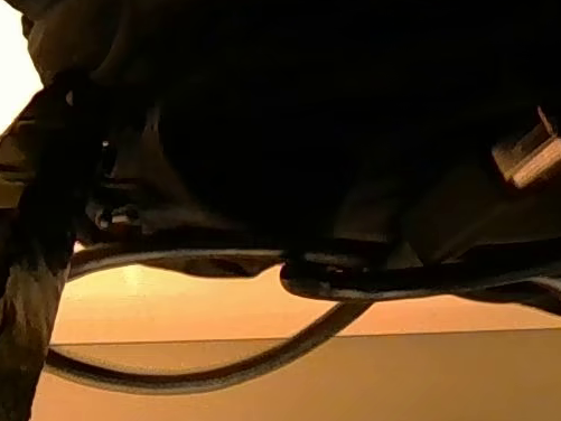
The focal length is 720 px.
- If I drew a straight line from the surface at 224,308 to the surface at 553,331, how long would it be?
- 10.3 cm
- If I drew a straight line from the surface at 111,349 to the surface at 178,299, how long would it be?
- 3.3 cm
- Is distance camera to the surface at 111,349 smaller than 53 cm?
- yes
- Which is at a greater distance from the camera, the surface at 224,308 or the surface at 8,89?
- the surface at 224,308
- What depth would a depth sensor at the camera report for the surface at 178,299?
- 23.8 cm
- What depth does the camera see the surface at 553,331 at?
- 22.0 cm
